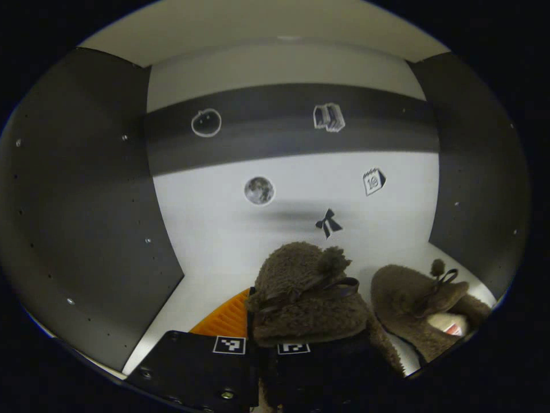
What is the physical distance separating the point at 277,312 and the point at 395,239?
12.04 inches

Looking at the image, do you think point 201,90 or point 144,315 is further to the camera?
point 201,90

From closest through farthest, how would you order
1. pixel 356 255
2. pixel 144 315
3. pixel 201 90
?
pixel 144 315 < pixel 201 90 < pixel 356 255

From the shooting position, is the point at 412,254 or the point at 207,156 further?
the point at 412,254

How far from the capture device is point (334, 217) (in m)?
0.267

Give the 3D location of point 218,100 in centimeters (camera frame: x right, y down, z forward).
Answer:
(-7.8, -17.1, 21.0)

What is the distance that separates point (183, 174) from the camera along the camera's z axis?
238 mm

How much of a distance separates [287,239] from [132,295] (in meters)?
0.240

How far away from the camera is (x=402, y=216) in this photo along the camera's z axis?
274mm

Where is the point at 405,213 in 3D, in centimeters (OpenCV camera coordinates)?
(23.8, 1.3, 27.2)

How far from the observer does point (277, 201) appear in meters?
0.256

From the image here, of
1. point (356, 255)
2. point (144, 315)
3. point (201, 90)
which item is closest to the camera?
point (144, 315)

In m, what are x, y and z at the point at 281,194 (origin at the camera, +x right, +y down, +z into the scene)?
(0.009, -0.019, 0.253)

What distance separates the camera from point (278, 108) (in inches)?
8.60

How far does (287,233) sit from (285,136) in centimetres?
15.8

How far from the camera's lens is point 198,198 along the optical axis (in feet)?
0.819

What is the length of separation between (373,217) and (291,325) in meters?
0.256

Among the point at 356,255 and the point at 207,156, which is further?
the point at 356,255

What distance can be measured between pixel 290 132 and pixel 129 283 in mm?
306

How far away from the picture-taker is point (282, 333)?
0.068 metres

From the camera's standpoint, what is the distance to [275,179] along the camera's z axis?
0.810 ft

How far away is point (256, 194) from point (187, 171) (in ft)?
0.359

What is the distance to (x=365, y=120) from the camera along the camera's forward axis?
22.5 centimetres
